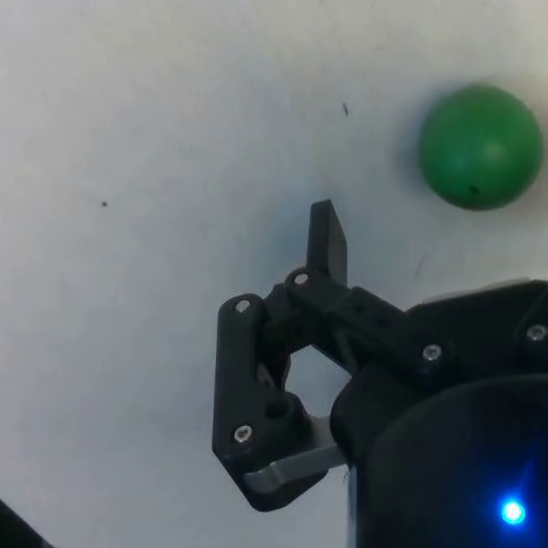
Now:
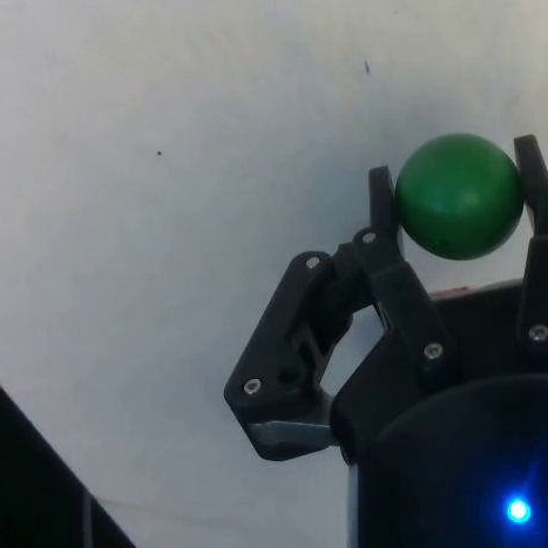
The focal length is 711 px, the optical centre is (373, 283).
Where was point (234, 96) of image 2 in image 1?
[188, 141]
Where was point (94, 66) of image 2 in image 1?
[16, 107]
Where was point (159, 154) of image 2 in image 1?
[102, 205]
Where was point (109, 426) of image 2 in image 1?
[63, 480]
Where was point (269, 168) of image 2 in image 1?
[233, 218]
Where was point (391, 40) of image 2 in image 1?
[375, 78]
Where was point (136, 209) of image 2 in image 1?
[78, 263]
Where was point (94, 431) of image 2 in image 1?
[47, 485]
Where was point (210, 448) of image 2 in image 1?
[177, 499]
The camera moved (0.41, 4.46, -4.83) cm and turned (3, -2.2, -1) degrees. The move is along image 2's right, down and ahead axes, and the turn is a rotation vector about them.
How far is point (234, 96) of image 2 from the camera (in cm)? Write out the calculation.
Same point in image 1: (188, 141)
Lens distortion: small
Corrected for the turn = (188, 141) rotated by (-3, 2.2, 1) degrees = (221, 178)
Parallax in y = 178 - 96 = 82 px
Pixels from centre = 178 - 283 = -105 px
Depth = (focal length * move down - pixels from centre * move ahead) / parallax = (711 * 4.46 - (-105) * (-4.83)) / 82 = (3171.06 - 507.15) / 82 = 2663.91 / 82 = 32.5 cm
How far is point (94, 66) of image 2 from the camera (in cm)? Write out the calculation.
Same point in image 1: (16, 107)
Lens distortion: small
Corrected for the turn = (16, 107) rotated by (-3, 2.2, 1) degrees = (56, 143)
Parallax in y = 143 - 66 = 77 px
Pixels from centre = 143 - 283 = -140 px
Depth = (focal length * move down - pixels from centre * move ahead) / parallax = (711 * 4.46 - (-140) * (-4.83)) / 77 = (3171.06 - 676.2) / 77 = 2494.86 / 77 = 32.4 cm
